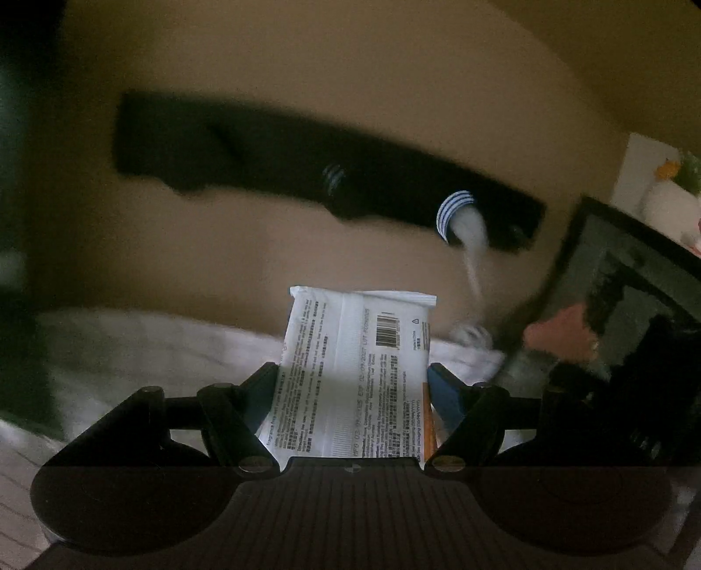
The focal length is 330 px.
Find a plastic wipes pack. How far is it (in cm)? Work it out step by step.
Location: (351, 394)
Endpoints: (278, 377), (426, 380)
Size in the image = sqrt((426 - 278)**2 + (380 - 377)**2) = 148 px
True size ~ 6.8 cm
Distance = focal length * true size / size in the image = 330 * 6.8 / 148 = 15.2 cm
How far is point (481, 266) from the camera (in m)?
0.413
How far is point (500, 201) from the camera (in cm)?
35.5
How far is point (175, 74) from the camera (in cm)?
20.2
